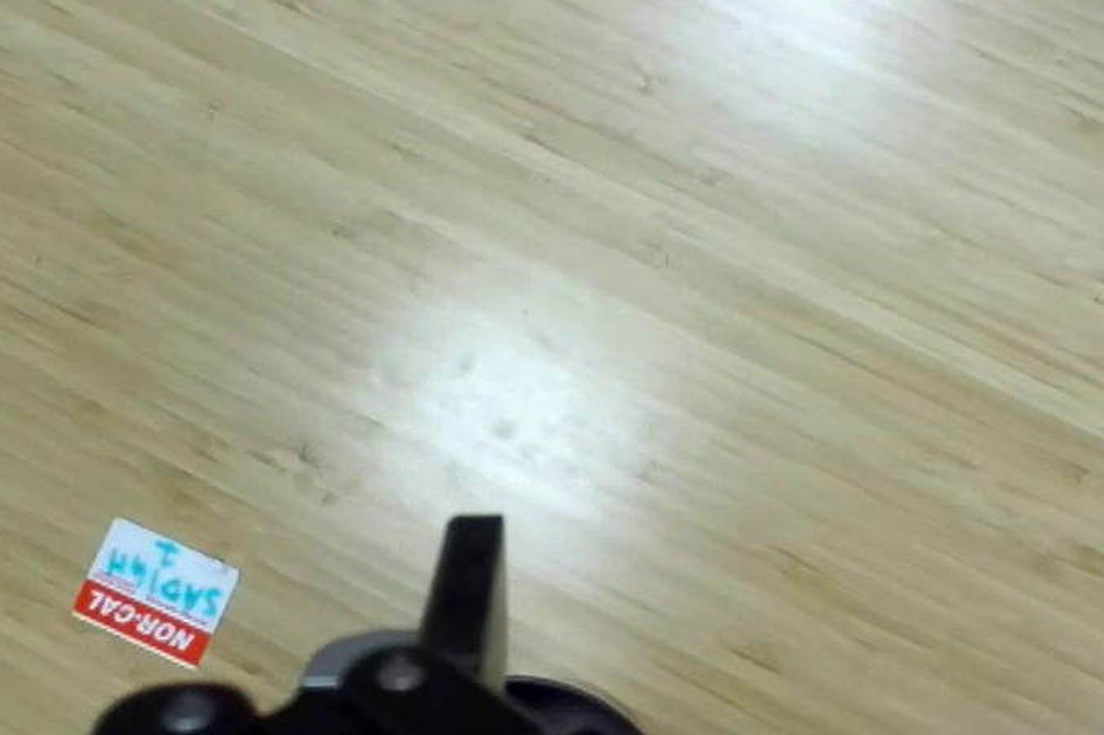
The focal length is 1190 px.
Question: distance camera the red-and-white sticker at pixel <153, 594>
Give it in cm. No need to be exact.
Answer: From where the picture was taken, the red-and-white sticker at pixel <153, 594> is about 42 centimetres away.

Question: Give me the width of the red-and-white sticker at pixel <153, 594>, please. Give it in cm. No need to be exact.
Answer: Side to side, the width of the red-and-white sticker at pixel <153, 594> is about 5 centimetres.

